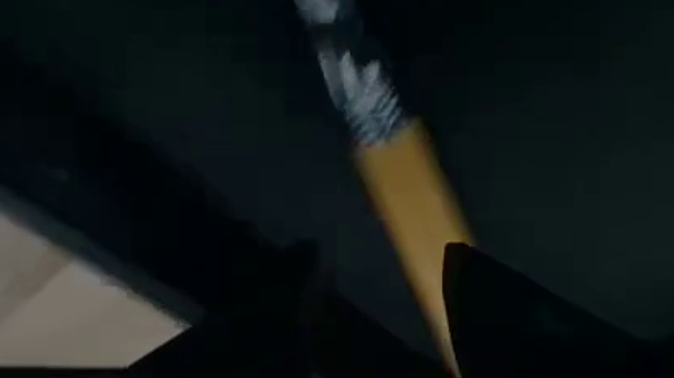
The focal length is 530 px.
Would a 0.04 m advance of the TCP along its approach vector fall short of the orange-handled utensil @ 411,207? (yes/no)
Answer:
no
